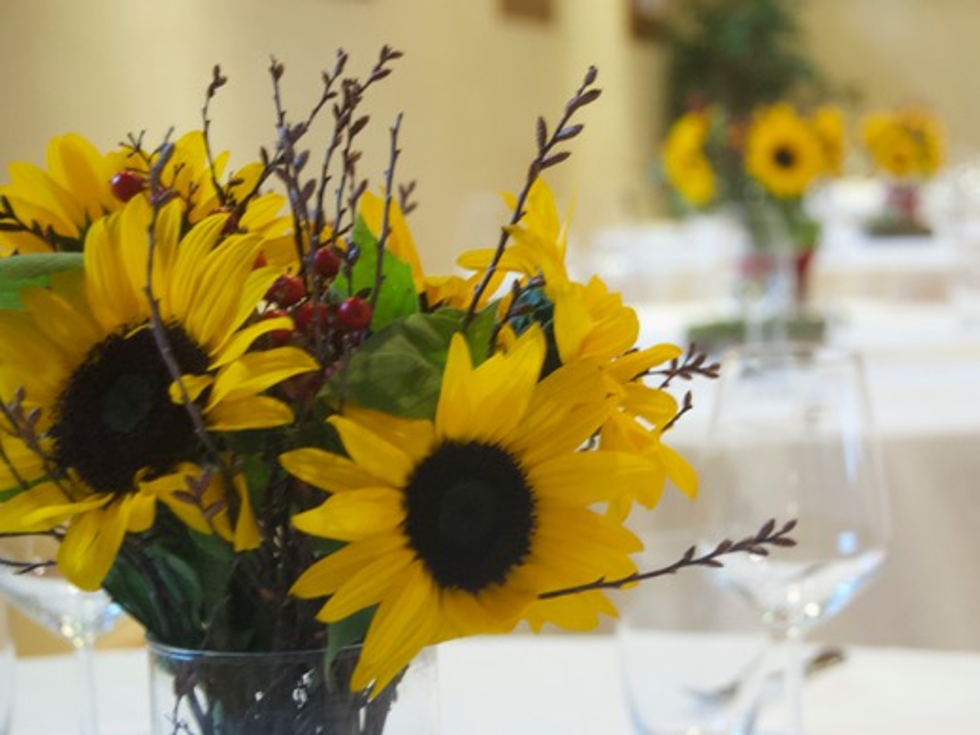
Operator: Say how much deeper the drinking glass seen at <688, 668> sits than the yellow sunflower seen at <466, 511>. Report lengths in centimeters. No need to be exact. Say it as you would aloud.
Robot: Twenty-nine centimetres
Operator: Which has the larger depth value, the spot at pixel <244, 417> or the spot at pixel <754, 628>?
Robot: The spot at pixel <754, 628>
Operator: Compute the depth of the silver spoon in camera coordinates. Report lengths in centimeters. No need to be exact. Say it as you would aloud.
Robot: One hundred thirty-two centimetres
Operator: How far is the spot at pixel <78, 266> from where the picture was taken? Report lengths in centimeters. No need to be exact. Say it as you would aloud.
Robot: Eighty-nine centimetres
Operator: How far from the camera would you say the spot at pixel <530, 656> is? Report lengths in centimeters. No need to be exact. Say it as you would aloud.
Robot: One hundred thirty-six centimetres
Operator: How far apart, point to point, are the silver spoon seen at <811, 669> and the drinking glass seen at <688, 668>? Report lengths in centimeters. No need to be exact. Say it as you would aloud.
Robot: Seventeen centimetres
